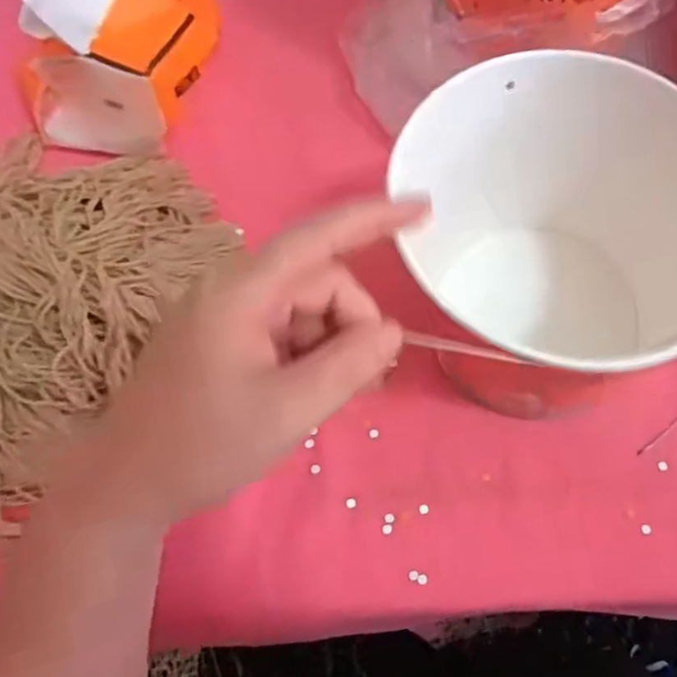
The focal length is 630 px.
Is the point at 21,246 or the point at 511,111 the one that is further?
the point at 21,246

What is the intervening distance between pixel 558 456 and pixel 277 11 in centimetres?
39.6

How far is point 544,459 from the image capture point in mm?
352

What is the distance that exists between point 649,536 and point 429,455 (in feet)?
0.443

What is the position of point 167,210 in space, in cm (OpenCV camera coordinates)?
(-10.1, -8.0, 43.3)

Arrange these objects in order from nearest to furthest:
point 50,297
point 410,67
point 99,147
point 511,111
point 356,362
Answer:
point 356,362, point 511,111, point 50,297, point 410,67, point 99,147

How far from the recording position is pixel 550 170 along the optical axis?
346mm

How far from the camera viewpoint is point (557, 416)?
355 mm

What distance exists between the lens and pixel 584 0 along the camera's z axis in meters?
0.349

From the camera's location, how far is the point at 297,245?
222mm

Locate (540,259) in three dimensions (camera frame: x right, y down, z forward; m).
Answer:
(0.128, -0.049, 0.377)

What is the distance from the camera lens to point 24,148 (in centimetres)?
50.1

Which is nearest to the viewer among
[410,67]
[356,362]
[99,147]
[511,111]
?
[356,362]

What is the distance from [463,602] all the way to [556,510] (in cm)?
7.4

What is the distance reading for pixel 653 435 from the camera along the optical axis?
1.128ft

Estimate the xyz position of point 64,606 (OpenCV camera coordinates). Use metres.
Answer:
(-0.099, 0.102, 0.263)

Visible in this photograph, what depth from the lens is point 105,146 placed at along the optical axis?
1.568 feet

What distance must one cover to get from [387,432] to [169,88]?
0.862ft

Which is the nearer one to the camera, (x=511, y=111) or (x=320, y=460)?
(x=511, y=111)

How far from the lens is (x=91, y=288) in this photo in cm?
36.1

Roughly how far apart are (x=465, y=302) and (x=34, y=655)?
10.61 inches

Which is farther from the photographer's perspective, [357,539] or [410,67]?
[410,67]

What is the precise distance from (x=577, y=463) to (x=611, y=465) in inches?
0.80
